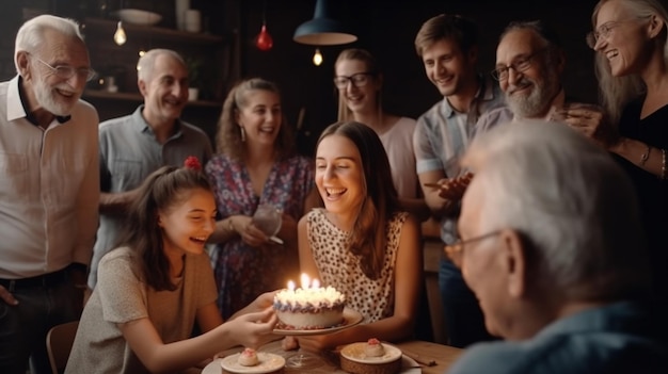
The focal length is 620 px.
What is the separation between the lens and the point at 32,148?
2.46 m

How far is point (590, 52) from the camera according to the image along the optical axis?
171 inches

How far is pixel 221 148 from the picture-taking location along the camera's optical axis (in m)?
3.15

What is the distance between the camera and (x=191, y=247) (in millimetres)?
2162

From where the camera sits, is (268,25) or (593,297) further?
(268,25)

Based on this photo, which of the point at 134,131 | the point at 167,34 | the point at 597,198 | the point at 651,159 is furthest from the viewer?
the point at 167,34

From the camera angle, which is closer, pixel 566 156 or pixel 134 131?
pixel 566 156

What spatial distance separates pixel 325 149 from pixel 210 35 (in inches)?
115

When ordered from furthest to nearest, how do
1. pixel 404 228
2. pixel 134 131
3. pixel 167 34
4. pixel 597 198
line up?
pixel 167 34 → pixel 134 131 → pixel 404 228 → pixel 597 198

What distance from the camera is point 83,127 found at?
2.68 meters

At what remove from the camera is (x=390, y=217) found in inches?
98.3

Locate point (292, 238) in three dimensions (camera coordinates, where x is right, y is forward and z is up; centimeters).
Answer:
(-20, 297, -25)

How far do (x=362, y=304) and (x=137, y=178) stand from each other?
1407 mm

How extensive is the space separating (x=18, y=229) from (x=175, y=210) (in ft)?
2.47

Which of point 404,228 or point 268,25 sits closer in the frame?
point 404,228

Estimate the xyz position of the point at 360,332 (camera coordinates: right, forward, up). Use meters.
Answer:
(0.09, 2.08, -0.49)

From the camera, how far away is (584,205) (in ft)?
2.96

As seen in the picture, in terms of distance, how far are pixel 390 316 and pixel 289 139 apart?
1182mm

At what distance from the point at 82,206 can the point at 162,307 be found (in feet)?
2.65

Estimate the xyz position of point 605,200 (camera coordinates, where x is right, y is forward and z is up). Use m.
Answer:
(0.40, 0.91, -0.02)

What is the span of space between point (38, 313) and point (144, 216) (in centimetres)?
68

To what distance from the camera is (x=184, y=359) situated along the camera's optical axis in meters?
1.87

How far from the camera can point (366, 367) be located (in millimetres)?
1732
